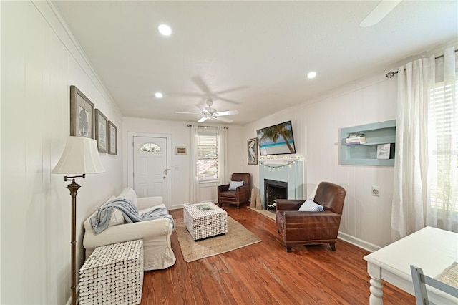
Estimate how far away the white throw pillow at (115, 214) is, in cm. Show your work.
Opposite edges: (111, 196), (118, 224)
Real size ≈ 33.5 cm
Apparent size = √((118 − 111)² + (224 − 196)²) = 29 px
Focal length ≈ 170 px
Depth = focal length × real size ÷ apparent size = 170 × 33.5 ÷ 29 = 196.4 cm
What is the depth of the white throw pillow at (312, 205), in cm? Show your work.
Opposite edges: (298, 209), (323, 209)
Real size ≈ 39.2 cm
Apparent size = 323 − 298 = 25 px
Depth = focal length × real size ÷ apparent size = 170 × 39.2 ÷ 25 = 266.6 cm
